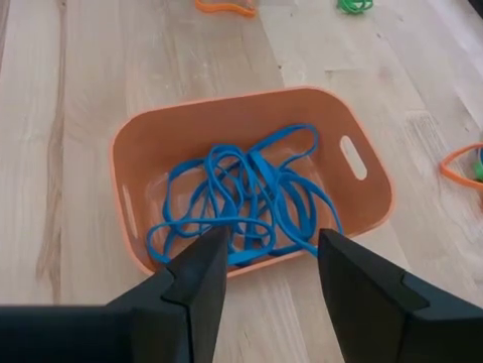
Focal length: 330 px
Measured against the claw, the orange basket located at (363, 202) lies right.
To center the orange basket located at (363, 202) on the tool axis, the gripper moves 0.07 metres to the right and 0.03 metres down.
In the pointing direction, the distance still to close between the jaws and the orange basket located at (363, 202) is 0.10 metres.
